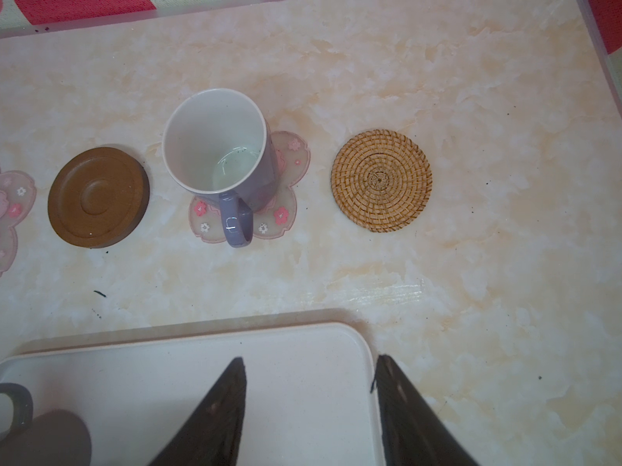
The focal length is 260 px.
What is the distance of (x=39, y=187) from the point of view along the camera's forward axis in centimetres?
30.3

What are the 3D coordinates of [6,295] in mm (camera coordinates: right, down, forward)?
(-330, 63, 279)

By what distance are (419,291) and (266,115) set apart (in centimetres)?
25.2

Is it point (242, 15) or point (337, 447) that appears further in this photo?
point (242, 15)

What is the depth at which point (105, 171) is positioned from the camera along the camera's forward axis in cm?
29.5

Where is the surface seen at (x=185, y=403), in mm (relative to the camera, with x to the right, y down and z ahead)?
(-120, 151, 251)

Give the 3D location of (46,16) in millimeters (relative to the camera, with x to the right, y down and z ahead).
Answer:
(-382, -291, 362)

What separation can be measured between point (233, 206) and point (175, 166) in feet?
0.197

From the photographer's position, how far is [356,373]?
0.251 metres

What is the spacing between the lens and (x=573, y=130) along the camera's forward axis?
0.963 feet

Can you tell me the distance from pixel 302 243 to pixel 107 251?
21.6cm

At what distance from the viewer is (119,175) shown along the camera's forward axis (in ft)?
0.964

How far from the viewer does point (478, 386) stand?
24.9 cm

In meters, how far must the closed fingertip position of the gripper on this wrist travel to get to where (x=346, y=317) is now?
0.174

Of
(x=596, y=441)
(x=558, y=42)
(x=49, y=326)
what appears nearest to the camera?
(x=596, y=441)

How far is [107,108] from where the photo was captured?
0.321 meters

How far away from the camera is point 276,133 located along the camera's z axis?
304 mm

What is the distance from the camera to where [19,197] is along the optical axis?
0.981 feet

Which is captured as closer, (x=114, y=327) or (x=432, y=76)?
(x=114, y=327)

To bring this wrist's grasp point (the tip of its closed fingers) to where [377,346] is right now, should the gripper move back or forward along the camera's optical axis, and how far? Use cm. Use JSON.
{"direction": "forward", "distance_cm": 16.1}

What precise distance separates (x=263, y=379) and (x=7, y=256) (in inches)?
12.38

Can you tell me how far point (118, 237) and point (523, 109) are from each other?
47.3 centimetres

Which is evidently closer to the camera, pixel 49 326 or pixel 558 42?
pixel 49 326

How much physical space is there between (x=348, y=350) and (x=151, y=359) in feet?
0.640

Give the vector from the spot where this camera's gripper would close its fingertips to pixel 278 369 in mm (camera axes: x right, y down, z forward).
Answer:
(-31, 74, 158)

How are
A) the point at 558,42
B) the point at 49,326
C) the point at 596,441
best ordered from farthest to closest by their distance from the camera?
the point at 558,42 → the point at 49,326 → the point at 596,441

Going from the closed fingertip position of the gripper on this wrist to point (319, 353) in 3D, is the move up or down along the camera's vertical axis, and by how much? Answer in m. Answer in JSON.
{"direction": "down", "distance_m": 0.061}
